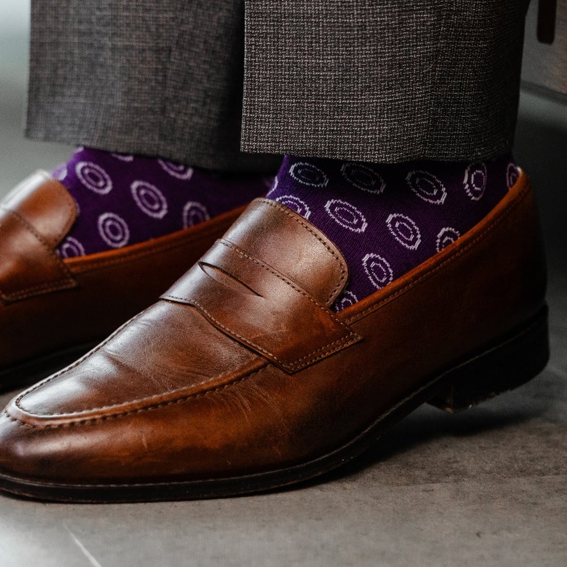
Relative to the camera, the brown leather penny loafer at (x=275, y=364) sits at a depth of 83.9 centimeters.
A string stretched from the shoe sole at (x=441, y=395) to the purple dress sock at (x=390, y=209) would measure 8.6 centimeters.
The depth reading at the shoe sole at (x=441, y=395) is 88.8 centimeters.
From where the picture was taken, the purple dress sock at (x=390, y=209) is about 87.8 centimeters away.
